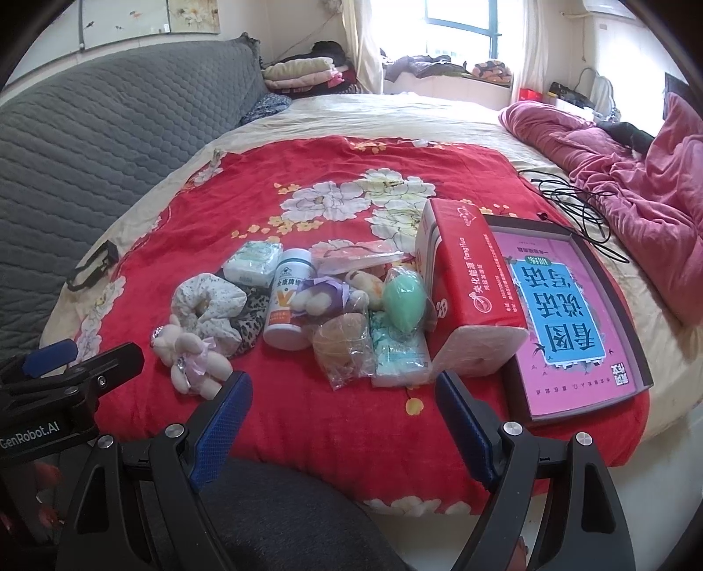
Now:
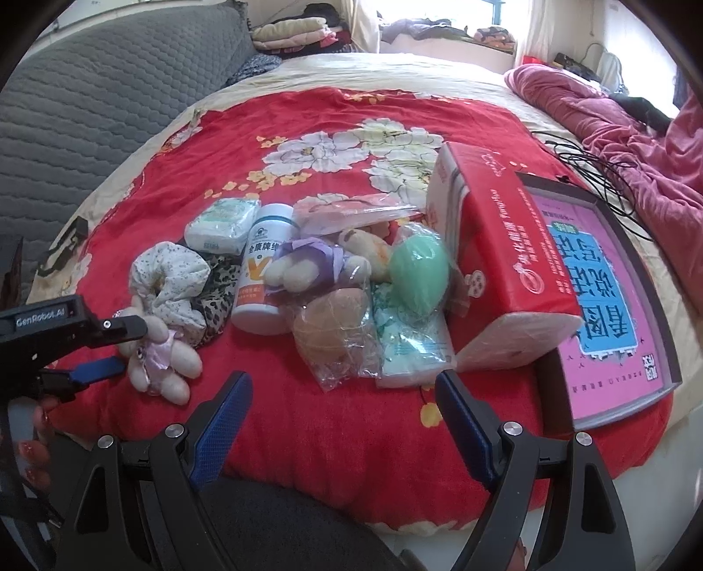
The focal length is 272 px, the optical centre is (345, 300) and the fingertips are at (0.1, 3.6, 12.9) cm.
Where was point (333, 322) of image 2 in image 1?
[342, 336]
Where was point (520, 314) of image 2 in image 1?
[471, 327]
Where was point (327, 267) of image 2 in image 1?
[338, 298]
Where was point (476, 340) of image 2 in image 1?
[443, 348]
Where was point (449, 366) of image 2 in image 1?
[427, 371]
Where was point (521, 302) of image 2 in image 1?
[472, 319]
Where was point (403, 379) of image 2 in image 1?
[392, 379]
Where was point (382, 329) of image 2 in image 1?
[376, 343]
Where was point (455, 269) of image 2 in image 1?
[428, 298]
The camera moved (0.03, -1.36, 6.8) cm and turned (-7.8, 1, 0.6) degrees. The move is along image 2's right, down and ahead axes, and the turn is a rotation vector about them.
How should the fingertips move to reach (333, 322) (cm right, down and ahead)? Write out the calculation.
Same point in image 1: (342, 336)
Lens distortion: small
Corrected for the turn = (342, 336) rotated by (7.8, -1, -0.6) degrees = (337, 299)
Shift in y = 299 - 322 = -23 px
Pixels from centre = 299 - 300 = -1 px
Depth = (focal length * move down - pixels from centre * move ahead) / shift = (272 * (-1.36) - (-1) * 6.8) / (-23) = (-369.92 - (-6.8)) / (-23) = -363.12 / (-23) = 15.8 cm
Right of the camera = (x - centre x) * depth / focal length = (333 - 345) * 15.8 / 272 = -0.7 cm
Down from the camera = (y - centre y) * depth / focal length = (322 - 300) * 15.8 / 272 = 1.3 cm
From the fingertips = (right, down, depth) - fingertips = (-0.7, 1.3, 15.8) - (0.1, 3.6, 12.9) = (-0.8, -2.3, 2.9) cm
Would closing now pinch that exact spot? no
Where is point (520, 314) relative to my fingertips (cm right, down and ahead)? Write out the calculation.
Same point in image 1: (471, 327)
Lens distortion: too large to triangulate
Depth ≈ 11.6 cm
Right of the camera ≈ 8.8 cm
Down from the camera ≈ 0.7 cm
From the fingertips = (right, down, depth) - fingertips = (8.8, 0.7, 11.6) - (0.1, 3.6, 12.9) = (8.7, -2.9, -1.3) cm
Would closing now pinch that exact spot? no
